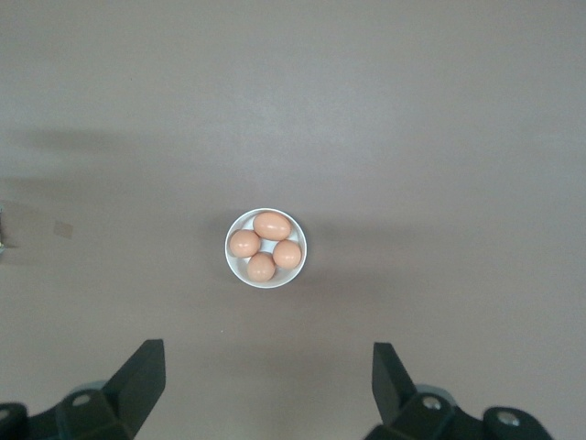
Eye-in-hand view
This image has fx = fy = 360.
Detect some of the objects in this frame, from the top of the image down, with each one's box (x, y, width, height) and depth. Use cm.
- white bowl: [224, 208, 83, 81]; 53.1 cm
- brown egg: [254, 212, 37, 29]; 51.4 cm
- brown egg: [229, 230, 32, 28]; 51.2 cm
- brown egg: [273, 240, 29, 30]; 51.5 cm
- brown egg: [247, 252, 29, 30]; 51.6 cm

